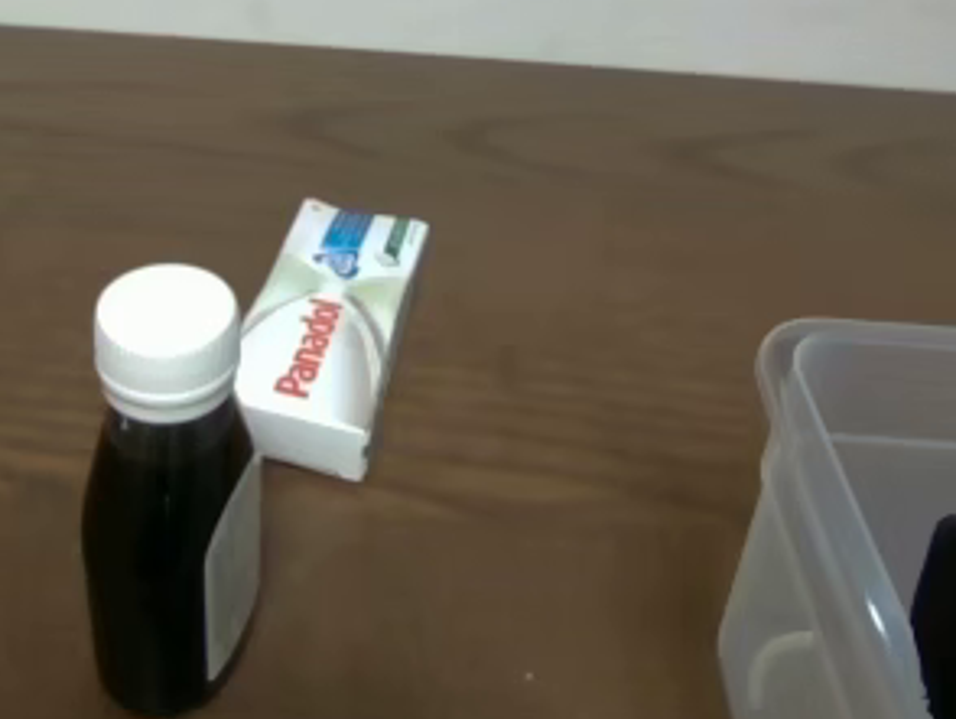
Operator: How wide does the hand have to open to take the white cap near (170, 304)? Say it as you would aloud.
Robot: three centimetres
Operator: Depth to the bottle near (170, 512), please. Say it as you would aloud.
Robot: twenty-two centimetres
